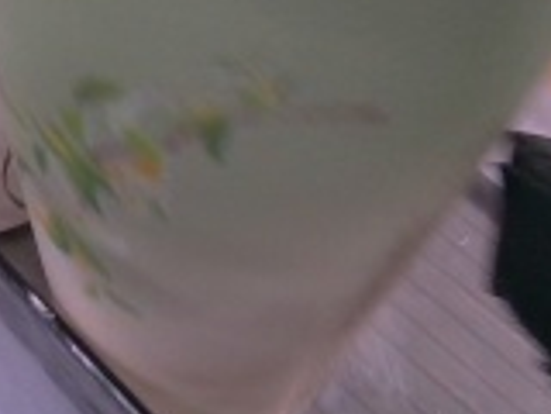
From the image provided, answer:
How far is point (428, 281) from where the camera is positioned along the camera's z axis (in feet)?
0.806

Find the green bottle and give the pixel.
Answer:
(280, 67)

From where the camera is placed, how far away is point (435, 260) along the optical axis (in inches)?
9.82

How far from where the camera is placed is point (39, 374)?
214 millimetres

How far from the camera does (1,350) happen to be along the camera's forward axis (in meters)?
0.215

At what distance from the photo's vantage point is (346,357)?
23.0cm
